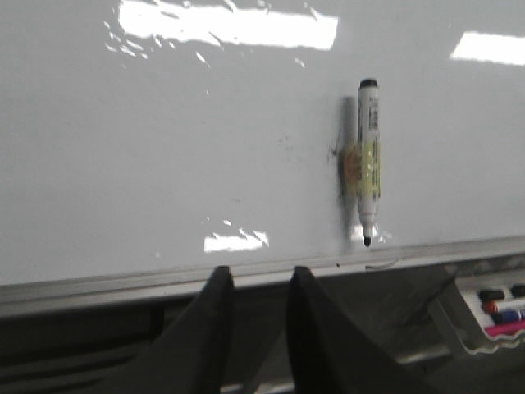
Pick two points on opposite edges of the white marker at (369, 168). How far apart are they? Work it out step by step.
Real span ≈ 12.7 cm
Opposite edges: (369, 79), (369, 245)
Span in the image = 245 - 79 = 166 px
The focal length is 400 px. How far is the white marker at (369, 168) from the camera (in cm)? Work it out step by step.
Distance from the camera = focal length · real span / span in the image = 400 · 12.7 / 166 = 30.6 cm
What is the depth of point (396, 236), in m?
0.341
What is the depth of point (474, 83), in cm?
38.0
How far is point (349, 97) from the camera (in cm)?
32.8
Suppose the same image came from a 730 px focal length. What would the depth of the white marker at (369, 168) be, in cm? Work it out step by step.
Distance from the camera = focal length · real span / span in the image = 730 · 12.7 / 166 = 55.8 cm
